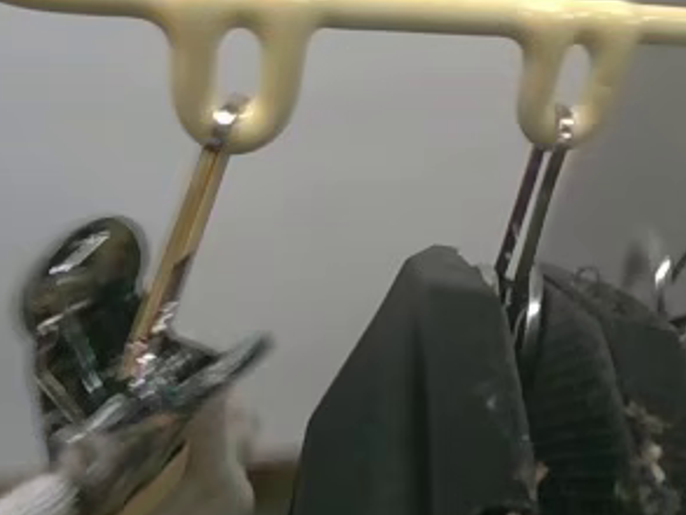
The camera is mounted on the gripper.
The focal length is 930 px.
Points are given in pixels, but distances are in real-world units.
Between the spot at pixel (268, 127) and the spot at pixel (668, 385), the distance is 54 millimeters.
In terms of distance to the camera, between the spot at pixel (368, 481) and the spot at pixel (216, 17) the larger belongs to the spot at pixel (216, 17).
The spot at pixel (396, 328) lies at a distance from the spot at pixel (368, 481) of about 18 millimeters.
Between the spot at pixel (268, 127) and the spot at pixel (396, 328), the object deeper in the scene is the spot at pixel (268, 127).
The z-distance from the camera to the spot at pixel (659, 385) is 73 millimeters.
The estimated depth of the spot at pixel (668, 385) from the camera is 73 millimeters.
